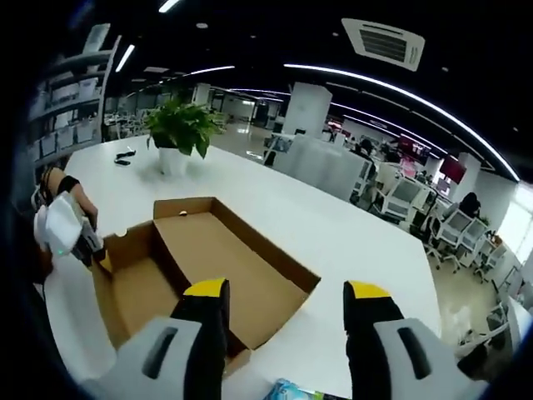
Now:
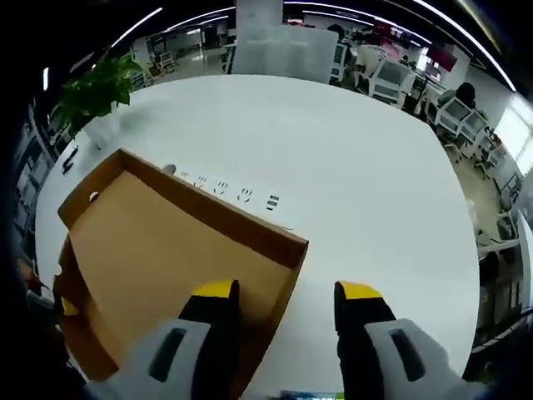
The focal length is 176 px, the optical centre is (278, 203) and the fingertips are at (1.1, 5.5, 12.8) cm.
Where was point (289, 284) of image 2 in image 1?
[301, 300]
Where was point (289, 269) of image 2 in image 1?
[304, 292]
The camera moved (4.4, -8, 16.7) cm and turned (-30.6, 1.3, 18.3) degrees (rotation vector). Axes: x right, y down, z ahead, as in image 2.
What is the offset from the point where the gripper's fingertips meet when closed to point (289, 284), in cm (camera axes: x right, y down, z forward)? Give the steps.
Match in image 1: (301, 300)
Lens distortion: too large to triangulate
Depth by eye ~ 12.0 cm
Right of the camera ~ 0.8 cm
Down from the camera ~ 5.9 cm
From the fingertips = (right, down, depth) - fingertips = (0.8, 5.9, 12.0) - (1.1, 5.5, 12.8) = (-0.3, 0.4, -0.8) cm
Is that point where the fingertips would close? yes
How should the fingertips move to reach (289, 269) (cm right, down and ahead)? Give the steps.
Match in image 1: (304, 292)
Lens distortion: too large to triangulate
Depth by eye ~ 14.0 cm
Right of the camera ~ 0.9 cm
Down from the camera ~ 5.5 cm
From the fingertips = (right, down, depth) - fingertips = (0.9, 5.5, 14.0) - (1.1, 5.5, 12.8) = (-0.2, 0.0, 1.2) cm
Is that point where the fingertips would close? maybe
